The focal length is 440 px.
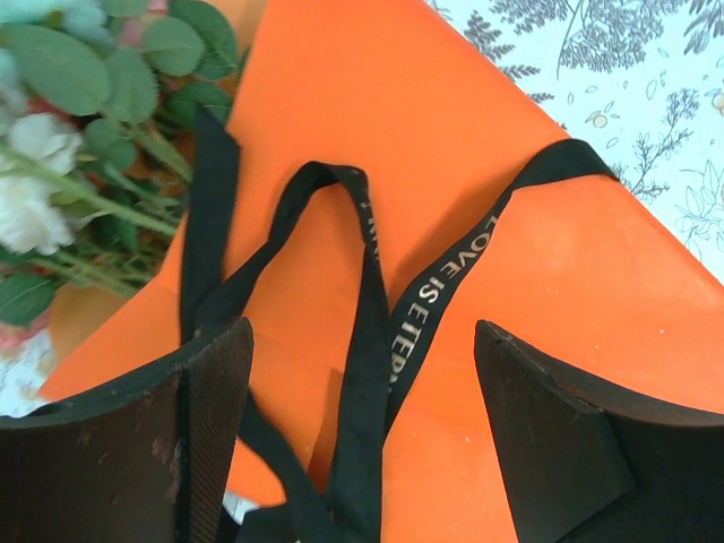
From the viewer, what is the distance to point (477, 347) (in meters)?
0.142

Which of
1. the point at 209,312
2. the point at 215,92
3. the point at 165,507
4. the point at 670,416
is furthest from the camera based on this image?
the point at 215,92

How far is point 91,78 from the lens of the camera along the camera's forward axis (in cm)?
23.0

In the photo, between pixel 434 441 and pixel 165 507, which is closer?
pixel 165 507

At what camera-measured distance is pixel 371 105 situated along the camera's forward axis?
23.8cm

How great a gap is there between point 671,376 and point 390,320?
14.2cm

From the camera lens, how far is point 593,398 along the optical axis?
79 millimetres

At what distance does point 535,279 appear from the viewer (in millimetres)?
229

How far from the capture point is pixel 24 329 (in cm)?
29.6

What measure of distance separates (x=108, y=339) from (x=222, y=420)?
0.163m

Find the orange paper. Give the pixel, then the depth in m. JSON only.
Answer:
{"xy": [475, 126], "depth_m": 0.232}

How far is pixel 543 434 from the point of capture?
9.0cm

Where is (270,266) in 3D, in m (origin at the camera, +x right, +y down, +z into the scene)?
(-0.047, -0.003, 0.240)

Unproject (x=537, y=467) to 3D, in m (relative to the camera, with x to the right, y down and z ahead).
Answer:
(0.038, 0.042, 0.094)

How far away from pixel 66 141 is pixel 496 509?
0.303 m

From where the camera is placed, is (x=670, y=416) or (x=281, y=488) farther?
(x=281, y=488)

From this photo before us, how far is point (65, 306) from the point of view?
31.5 centimetres

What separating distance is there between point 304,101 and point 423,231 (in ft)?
0.312
